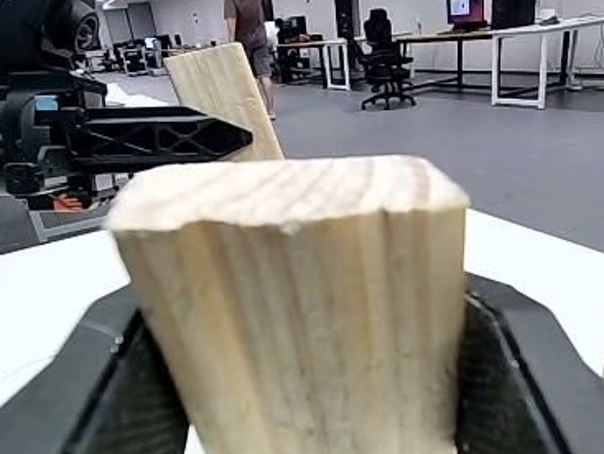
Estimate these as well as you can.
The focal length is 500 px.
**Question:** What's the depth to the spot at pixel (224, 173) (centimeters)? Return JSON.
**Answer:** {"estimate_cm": 7.5}

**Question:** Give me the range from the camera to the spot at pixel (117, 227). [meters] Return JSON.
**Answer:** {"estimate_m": 0.062}

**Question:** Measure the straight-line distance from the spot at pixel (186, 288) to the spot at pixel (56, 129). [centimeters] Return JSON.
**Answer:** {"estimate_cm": 19.4}

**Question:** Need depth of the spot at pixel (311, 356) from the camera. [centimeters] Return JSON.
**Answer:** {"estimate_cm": 6.6}

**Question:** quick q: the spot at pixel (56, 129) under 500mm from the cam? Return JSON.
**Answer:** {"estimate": true}

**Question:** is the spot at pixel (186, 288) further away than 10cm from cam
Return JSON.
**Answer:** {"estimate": false}

